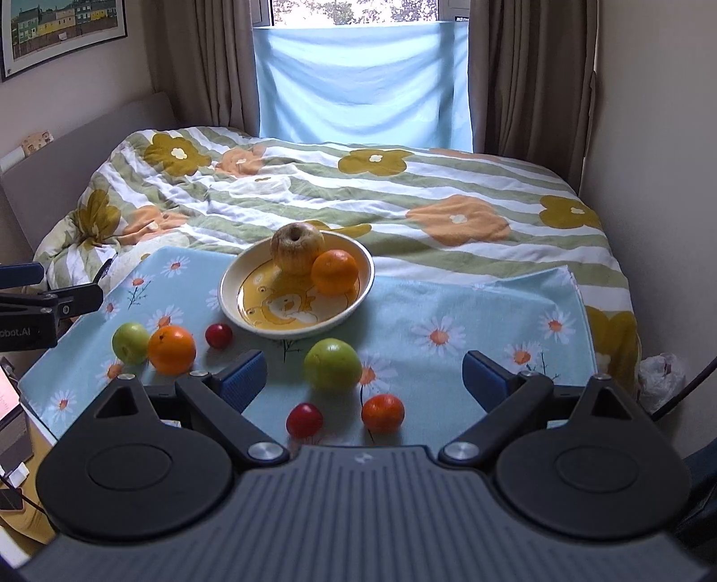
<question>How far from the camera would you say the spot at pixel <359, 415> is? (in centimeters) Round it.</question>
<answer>30 cm</answer>
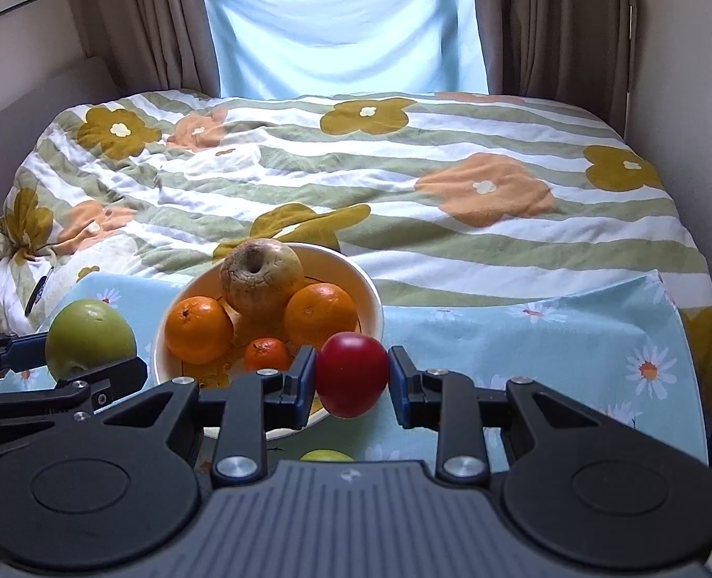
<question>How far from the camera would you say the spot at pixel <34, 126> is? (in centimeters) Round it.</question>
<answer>96 cm</answer>
